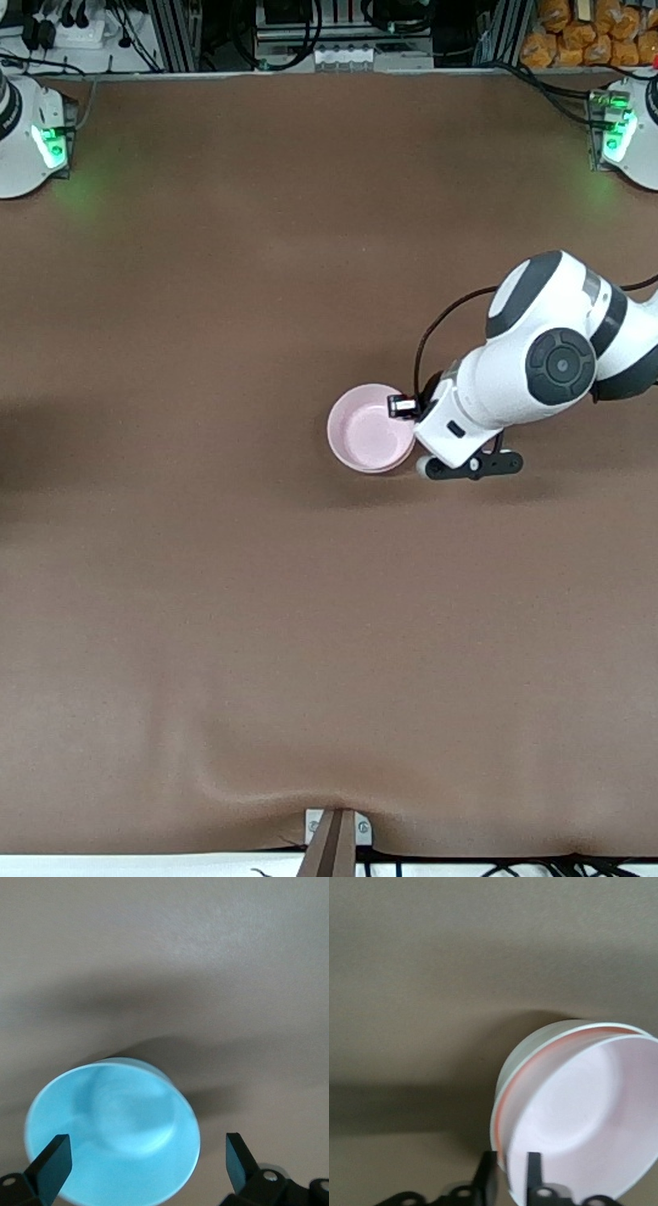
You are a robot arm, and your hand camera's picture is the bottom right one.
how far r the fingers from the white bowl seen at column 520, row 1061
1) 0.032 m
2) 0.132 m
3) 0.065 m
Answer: 3
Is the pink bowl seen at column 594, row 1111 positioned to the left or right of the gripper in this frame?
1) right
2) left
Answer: 1
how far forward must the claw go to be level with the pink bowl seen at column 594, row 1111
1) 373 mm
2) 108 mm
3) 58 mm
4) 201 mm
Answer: 3
